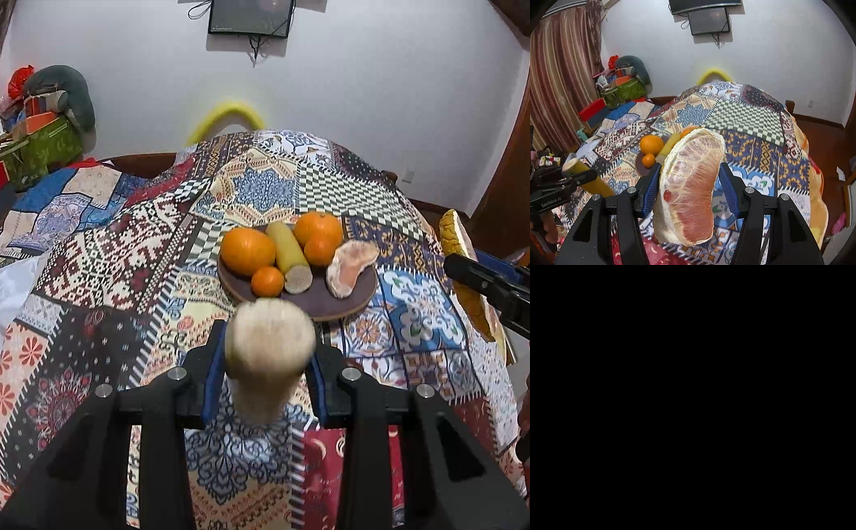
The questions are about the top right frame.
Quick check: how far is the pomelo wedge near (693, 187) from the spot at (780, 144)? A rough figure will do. approximately 310 millimetres
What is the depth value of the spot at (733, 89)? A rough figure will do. approximately 521 millimetres
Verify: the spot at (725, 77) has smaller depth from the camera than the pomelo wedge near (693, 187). no
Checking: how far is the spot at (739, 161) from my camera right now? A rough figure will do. approximately 256 millimetres
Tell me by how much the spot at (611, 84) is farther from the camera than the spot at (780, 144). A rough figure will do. approximately 1014 millimetres
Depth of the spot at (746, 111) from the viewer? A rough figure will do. approximately 424 millimetres
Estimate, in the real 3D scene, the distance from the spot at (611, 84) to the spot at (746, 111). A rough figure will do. approximately 1588 millimetres
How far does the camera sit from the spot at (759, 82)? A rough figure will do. approximately 1122 millimetres
